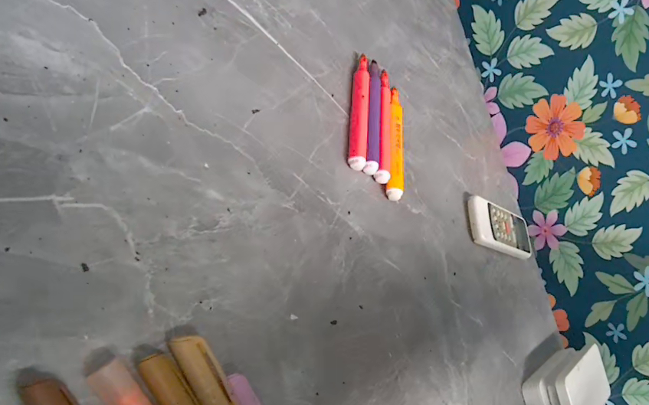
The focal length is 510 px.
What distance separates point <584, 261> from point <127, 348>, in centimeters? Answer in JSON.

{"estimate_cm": 64.5}

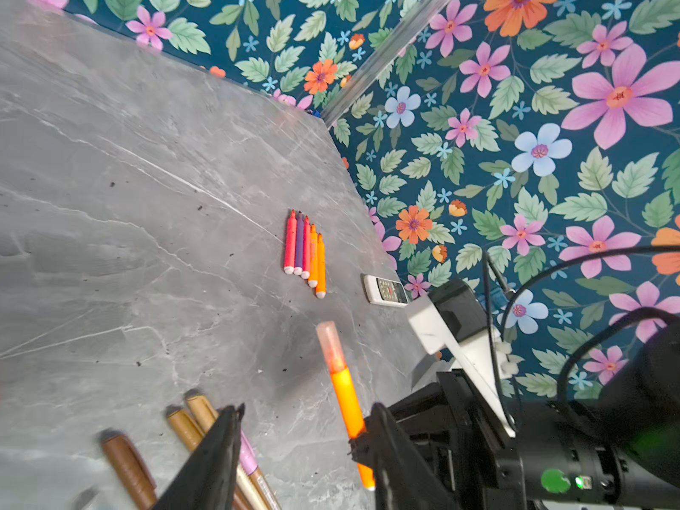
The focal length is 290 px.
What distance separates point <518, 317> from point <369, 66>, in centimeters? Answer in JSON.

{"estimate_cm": 64.6}

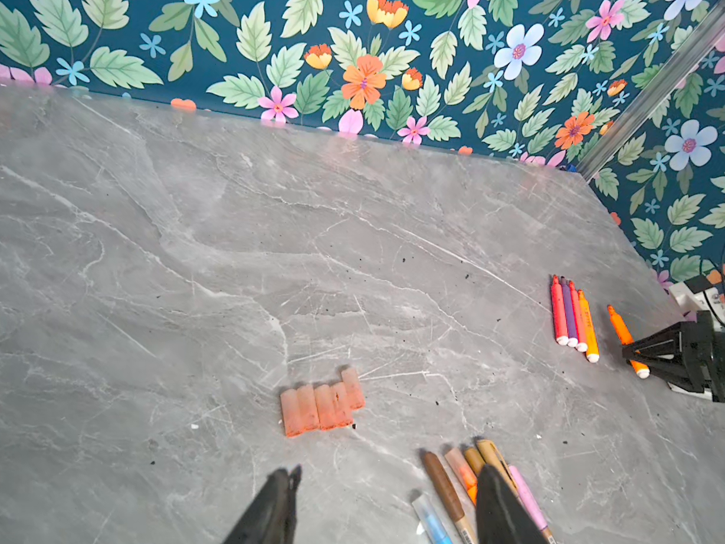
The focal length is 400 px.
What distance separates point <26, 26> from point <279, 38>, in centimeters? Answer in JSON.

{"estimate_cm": 27.4}

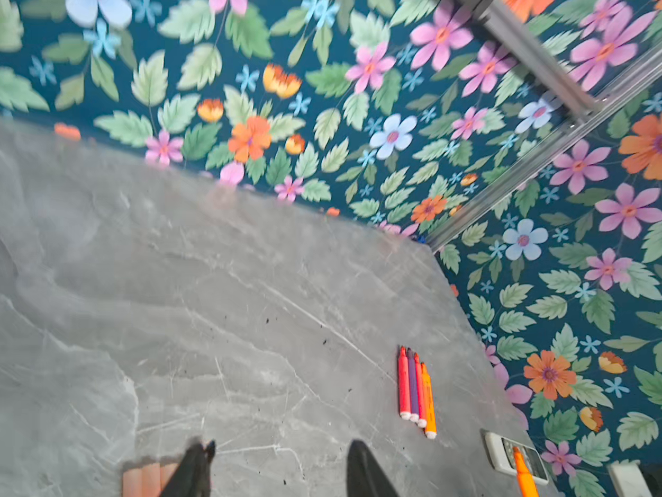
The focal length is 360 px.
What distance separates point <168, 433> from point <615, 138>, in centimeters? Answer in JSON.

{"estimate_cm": 90.1}

